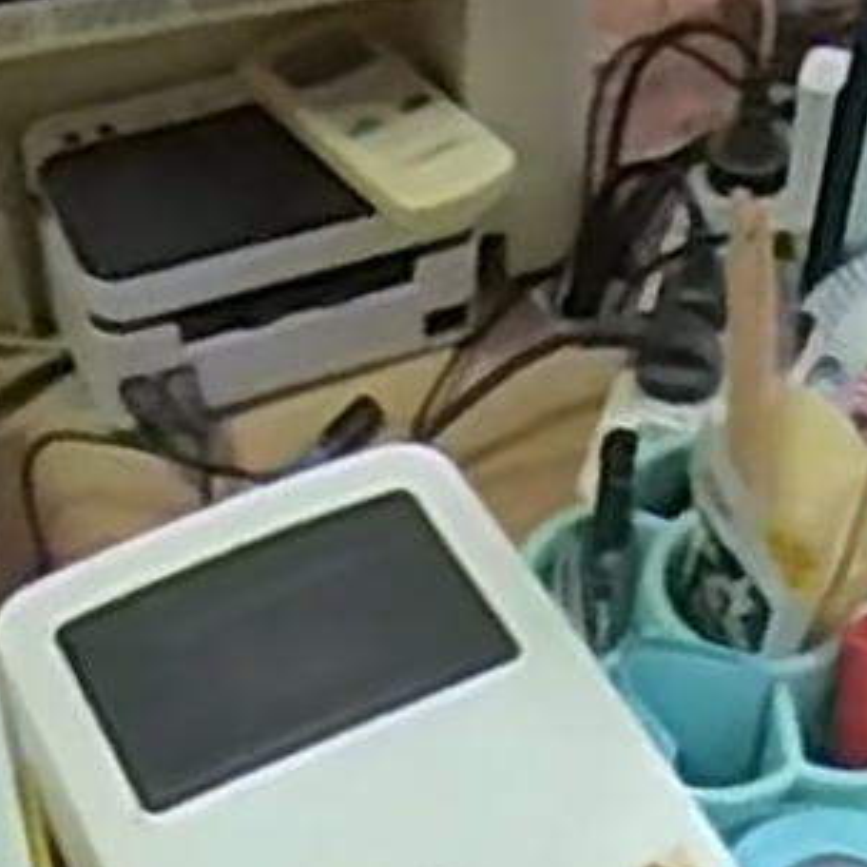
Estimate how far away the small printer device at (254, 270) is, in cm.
91.2
